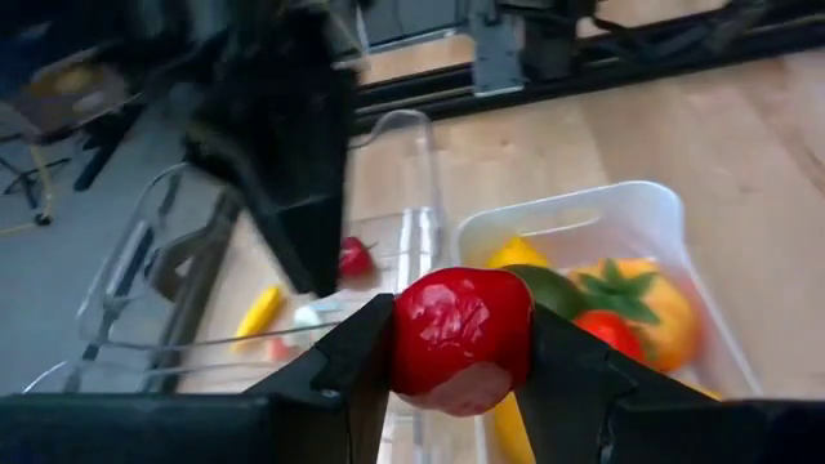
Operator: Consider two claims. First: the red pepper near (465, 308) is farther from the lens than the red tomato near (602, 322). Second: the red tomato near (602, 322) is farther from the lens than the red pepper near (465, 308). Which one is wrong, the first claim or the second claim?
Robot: the first claim
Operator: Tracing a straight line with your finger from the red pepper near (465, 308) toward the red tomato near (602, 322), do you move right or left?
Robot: right
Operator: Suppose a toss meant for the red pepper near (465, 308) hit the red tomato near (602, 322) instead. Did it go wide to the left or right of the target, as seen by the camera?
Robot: right
